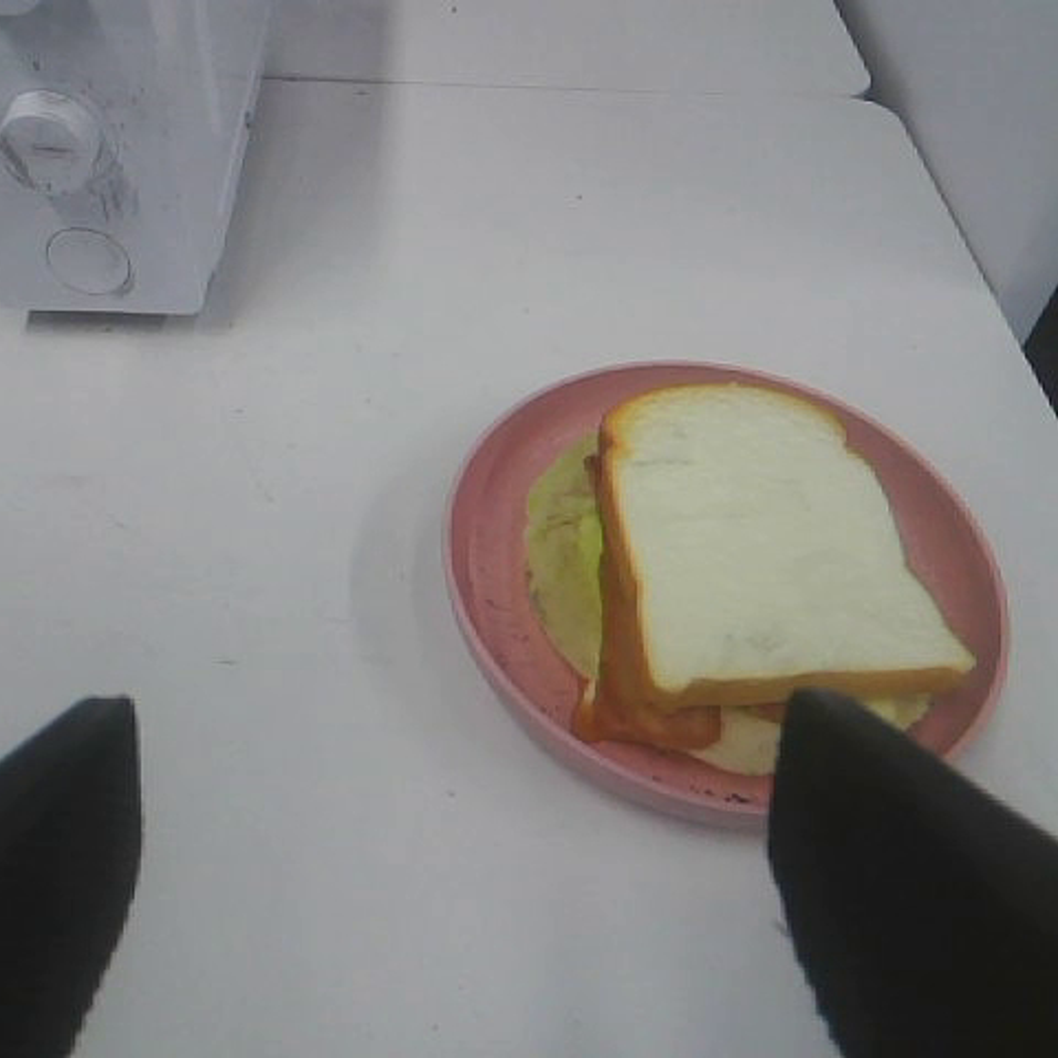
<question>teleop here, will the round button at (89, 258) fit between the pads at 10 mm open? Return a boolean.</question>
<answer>false</answer>
